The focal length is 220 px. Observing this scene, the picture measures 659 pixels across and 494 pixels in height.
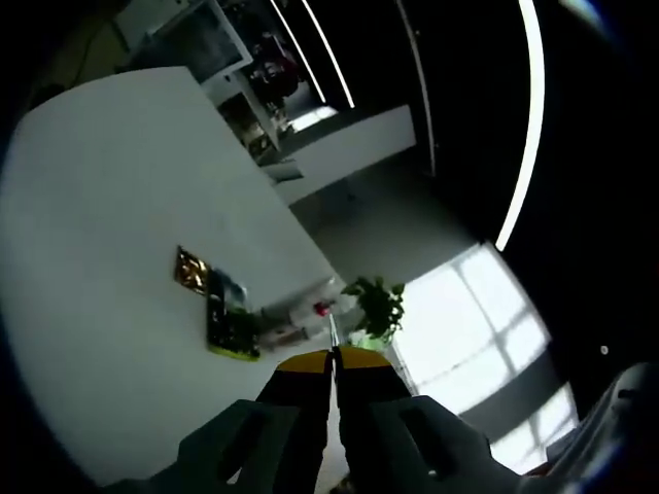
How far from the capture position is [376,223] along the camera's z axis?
319.4 cm

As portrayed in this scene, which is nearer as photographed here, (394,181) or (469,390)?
(469,390)

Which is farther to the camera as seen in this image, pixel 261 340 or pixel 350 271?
pixel 350 271

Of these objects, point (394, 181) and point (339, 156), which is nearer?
point (339, 156)

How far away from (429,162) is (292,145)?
84.18 inches

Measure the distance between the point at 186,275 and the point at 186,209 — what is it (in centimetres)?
13.3

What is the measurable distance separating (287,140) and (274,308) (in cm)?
300.3

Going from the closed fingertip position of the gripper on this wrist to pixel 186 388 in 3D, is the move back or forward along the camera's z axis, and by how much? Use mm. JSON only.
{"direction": "forward", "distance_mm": 40}

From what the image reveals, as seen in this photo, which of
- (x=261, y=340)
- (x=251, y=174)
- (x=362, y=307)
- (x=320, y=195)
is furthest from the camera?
(x=320, y=195)

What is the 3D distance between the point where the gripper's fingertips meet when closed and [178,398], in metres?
0.198

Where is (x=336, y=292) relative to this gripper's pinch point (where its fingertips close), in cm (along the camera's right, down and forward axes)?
(0.7, 3.2, 26.0)

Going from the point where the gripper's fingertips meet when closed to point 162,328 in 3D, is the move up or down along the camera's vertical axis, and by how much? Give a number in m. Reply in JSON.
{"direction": "down", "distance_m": 0.044}

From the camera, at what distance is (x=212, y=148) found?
523 mm

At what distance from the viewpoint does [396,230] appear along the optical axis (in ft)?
9.976

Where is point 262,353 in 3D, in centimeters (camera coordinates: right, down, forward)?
(-12.8, 19.2, 34.4)

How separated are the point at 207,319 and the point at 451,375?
255.7cm

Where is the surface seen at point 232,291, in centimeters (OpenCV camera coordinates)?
(-17.9, 8.0, 35.2)

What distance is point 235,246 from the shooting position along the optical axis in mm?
445

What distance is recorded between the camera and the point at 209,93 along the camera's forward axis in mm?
1399

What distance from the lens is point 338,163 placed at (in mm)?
2833

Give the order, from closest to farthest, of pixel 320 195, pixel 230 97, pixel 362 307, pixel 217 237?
1. pixel 217 237
2. pixel 362 307
3. pixel 230 97
4. pixel 320 195

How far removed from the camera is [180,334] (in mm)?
202

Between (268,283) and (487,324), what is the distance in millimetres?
2596

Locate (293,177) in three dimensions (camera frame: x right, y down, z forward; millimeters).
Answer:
(-349, -608, 1848)

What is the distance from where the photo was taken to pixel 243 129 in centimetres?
333.8

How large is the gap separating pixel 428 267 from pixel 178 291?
9.190 feet

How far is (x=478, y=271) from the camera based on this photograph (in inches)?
93.79
